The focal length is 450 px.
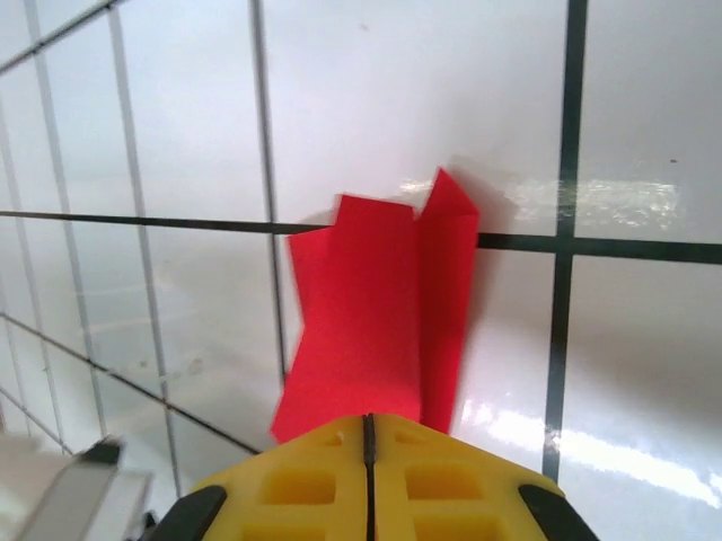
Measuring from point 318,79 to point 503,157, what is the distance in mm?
64

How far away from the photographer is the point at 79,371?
1.059 feet

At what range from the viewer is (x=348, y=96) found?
13.0cm

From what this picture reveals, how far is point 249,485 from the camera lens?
64 millimetres

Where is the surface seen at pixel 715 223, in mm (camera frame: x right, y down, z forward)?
(67, -10, 83)

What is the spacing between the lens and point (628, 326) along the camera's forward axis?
3.76 inches

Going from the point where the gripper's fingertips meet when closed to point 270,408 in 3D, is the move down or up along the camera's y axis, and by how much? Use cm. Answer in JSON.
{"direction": "down", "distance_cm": 2.0}

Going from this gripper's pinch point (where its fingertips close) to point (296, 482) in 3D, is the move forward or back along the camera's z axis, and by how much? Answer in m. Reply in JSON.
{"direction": "back", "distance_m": 0.023}

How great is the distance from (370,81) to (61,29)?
8.44 inches

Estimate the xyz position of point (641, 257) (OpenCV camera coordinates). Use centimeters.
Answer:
(5.8, -0.4, 9.2)

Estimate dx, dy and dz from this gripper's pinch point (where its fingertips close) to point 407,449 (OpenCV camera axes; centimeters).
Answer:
(0.6, -0.5, -1.8)

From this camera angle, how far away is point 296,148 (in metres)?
0.147

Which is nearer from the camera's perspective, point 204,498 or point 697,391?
point 204,498

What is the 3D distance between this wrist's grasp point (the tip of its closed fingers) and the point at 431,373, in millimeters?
39

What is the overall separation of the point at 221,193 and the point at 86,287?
0.552 feet

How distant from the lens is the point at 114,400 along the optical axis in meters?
0.291

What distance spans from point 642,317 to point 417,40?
0.278 feet

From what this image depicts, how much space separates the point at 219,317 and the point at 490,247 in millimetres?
127

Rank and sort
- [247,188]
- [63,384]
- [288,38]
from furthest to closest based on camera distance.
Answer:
1. [63,384]
2. [247,188]
3. [288,38]

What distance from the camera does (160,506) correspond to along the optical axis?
0.275 m

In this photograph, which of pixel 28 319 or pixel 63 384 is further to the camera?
pixel 28 319

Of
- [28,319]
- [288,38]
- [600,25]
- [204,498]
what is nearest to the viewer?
[204,498]

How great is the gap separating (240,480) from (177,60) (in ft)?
0.564

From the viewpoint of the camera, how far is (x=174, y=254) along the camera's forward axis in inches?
8.18

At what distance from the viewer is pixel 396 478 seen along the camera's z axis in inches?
2.58

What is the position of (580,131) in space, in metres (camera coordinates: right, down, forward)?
(0.047, -0.031, 0.094)

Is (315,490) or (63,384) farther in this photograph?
(63,384)
